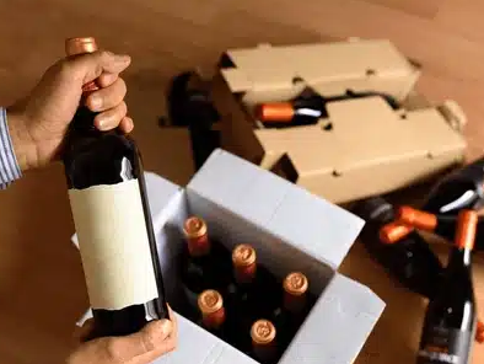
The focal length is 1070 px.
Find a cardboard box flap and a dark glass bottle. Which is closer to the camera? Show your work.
Cardboard box flap: at (363, 138), depth: about 158.9 cm
Dark glass bottle: at (111, 220), depth: about 113.3 cm
Compare the depths: 113.3 < 158.9
Closer to the camera: dark glass bottle
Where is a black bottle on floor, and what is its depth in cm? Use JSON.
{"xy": [450, 326], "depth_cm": 146.7}
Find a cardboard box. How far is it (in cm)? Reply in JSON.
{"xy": [281, 251], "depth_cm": 138.0}
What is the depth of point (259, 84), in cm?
161.3
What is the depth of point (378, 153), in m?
1.58
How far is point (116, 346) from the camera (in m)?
1.16
